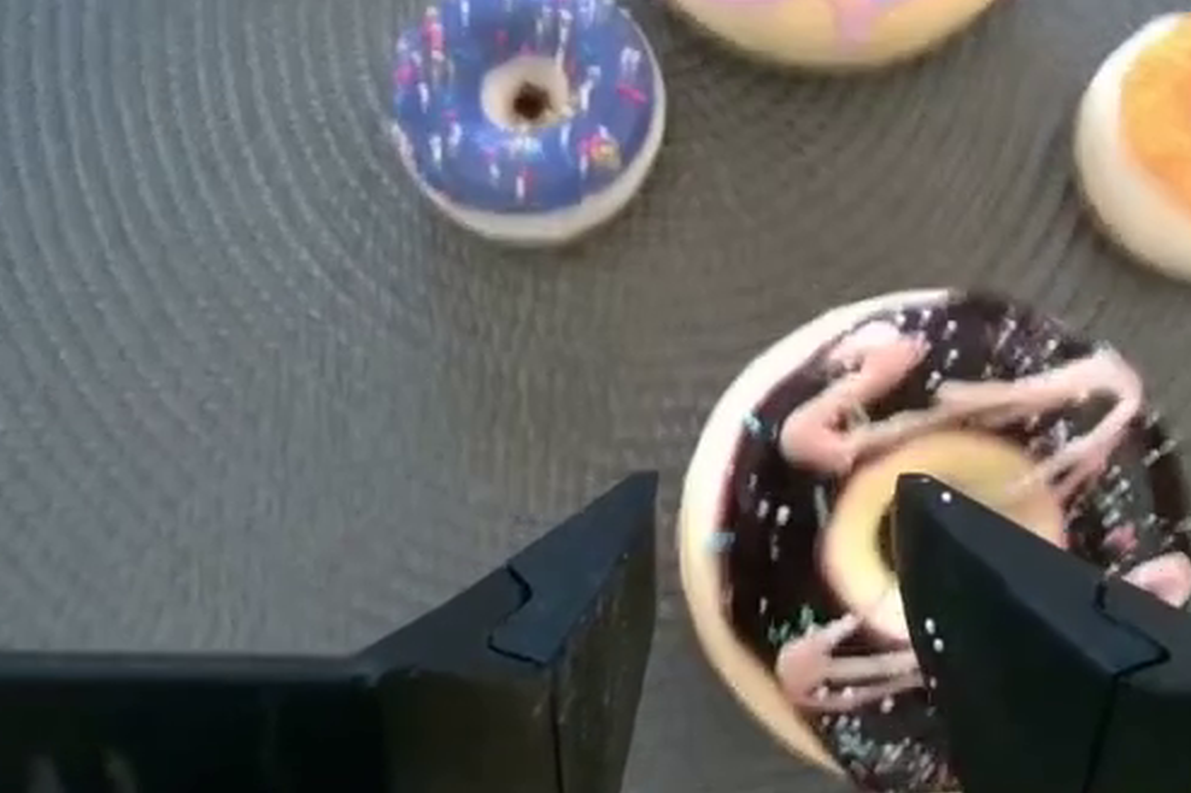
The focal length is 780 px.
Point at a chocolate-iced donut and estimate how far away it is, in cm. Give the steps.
Position in the image: (934, 382)
Edge pixels: (731, 684), (1116, 355)
Size in pixels = √((1116 − 731)² + (684 − 355)²) = 506 px
Physical size ≈ 7.5 cm
Distance from the camera = focal length × physical size / size in pixels = 780 × 7.5 / 506 = 11.6 cm
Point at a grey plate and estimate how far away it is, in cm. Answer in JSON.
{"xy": [280, 396], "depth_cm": 14.2}
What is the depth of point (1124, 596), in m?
0.071
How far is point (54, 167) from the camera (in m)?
0.146
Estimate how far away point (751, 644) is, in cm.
11.2
